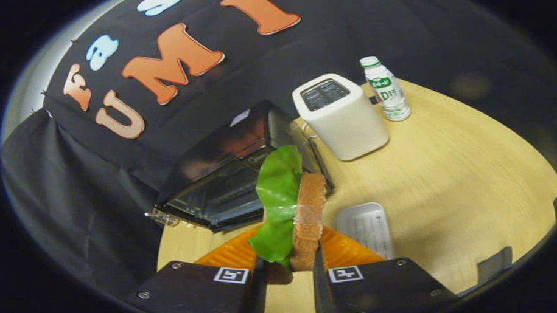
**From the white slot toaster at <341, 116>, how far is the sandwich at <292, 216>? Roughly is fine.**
Somewhere around 25 centimeters.

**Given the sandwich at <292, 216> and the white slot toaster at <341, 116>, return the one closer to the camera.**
the sandwich

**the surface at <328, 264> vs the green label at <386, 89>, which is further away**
The more distant is the green label at <386, 89>.

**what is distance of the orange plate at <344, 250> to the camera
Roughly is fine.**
Roughly 9 centimeters.

